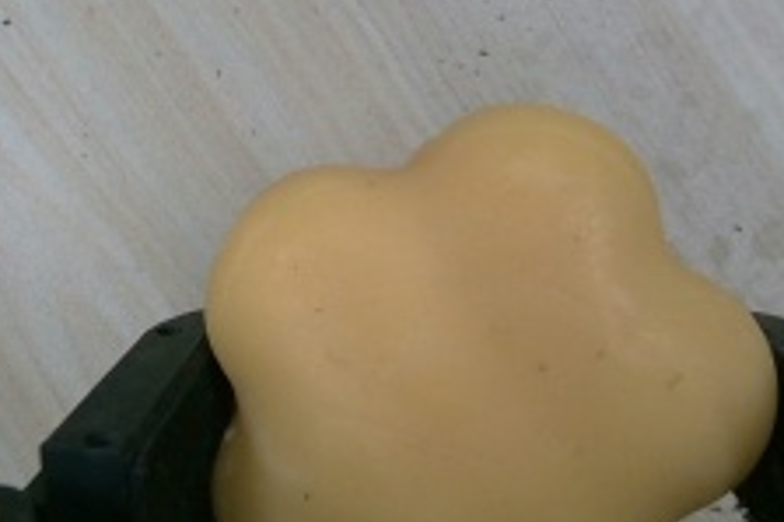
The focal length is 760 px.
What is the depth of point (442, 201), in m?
0.076
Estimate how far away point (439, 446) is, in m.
0.074
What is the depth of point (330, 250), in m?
0.076
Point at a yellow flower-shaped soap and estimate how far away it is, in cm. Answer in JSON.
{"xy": [502, 376], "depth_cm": 7.4}
